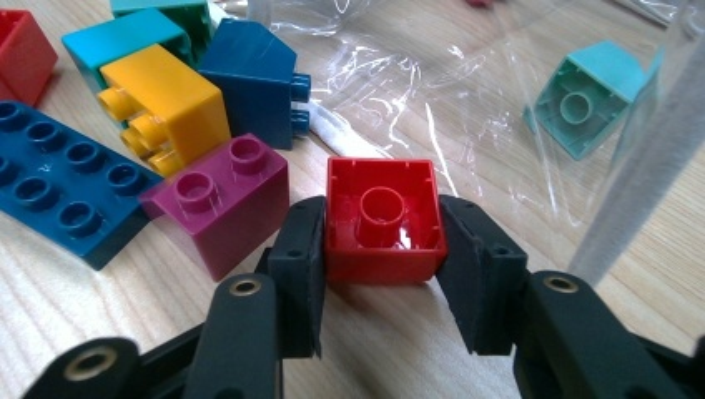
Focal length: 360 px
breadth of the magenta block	3.2 centimeters
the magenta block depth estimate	9.2 centimeters
